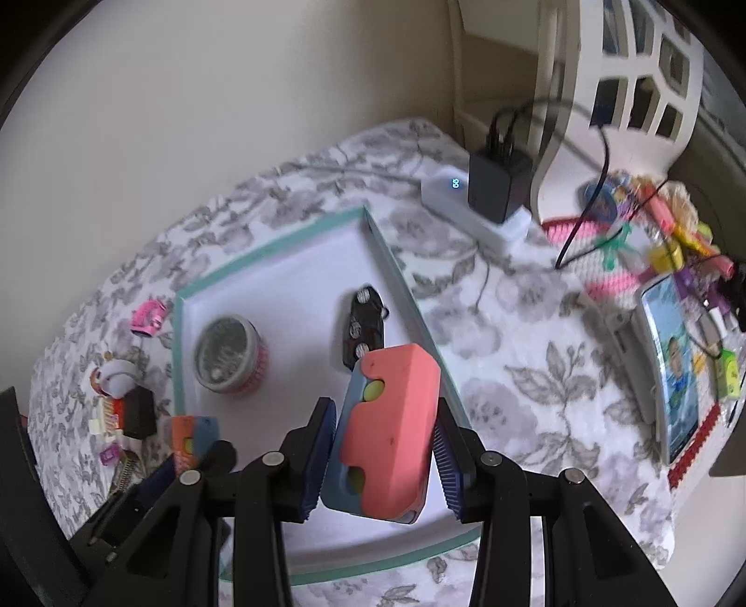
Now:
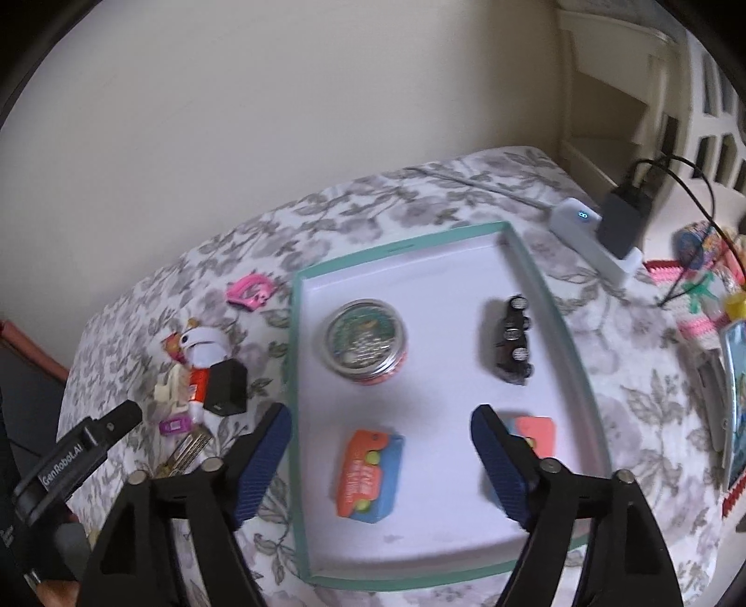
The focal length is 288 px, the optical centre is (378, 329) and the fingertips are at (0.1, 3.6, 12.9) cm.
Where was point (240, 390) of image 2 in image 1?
[148, 414]
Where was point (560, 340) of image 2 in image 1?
[418, 326]
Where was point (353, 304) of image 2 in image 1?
[217, 320]
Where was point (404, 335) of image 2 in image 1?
[258, 344]
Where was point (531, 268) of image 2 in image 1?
[387, 252]
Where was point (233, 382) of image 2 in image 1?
[141, 408]
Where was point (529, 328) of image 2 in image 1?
[388, 316]
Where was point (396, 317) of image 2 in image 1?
[249, 328]
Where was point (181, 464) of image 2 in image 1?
[120, 489]
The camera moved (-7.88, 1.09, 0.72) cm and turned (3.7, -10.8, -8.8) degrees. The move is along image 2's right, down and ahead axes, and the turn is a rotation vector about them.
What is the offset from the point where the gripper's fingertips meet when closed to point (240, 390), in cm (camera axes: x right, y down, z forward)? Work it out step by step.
Same point in image 1: (148, 414)
Lens distortion: too large to triangulate
Depth by eye ≈ 26.1 cm
Right of the camera ≈ -13.8 cm
Down from the camera ≈ 6.2 cm
From the fingertips = (right, down, depth) - fingertips = (-13.8, 6.2, 26.1) - (0.1, 3.6, 12.9) = (-13.9, 2.6, 13.2) cm
Is that point where the fingertips would close? no
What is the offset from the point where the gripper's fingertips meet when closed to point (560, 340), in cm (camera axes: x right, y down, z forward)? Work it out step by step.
Same point in image 1: (418, 326)
Lens distortion: too large to triangulate
Depth by eye ≈ 20.4 cm
Right of the camera ≈ 15.1 cm
Down from the camera ≈ 0.9 cm
From the fingertips = (right, down, depth) - fingertips = (15.1, 0.9, 20.4) - (0.1, 3.6, 12.9) = (15.0, -2.7, 7.5) cm
Is that point where the fingertips would close? no
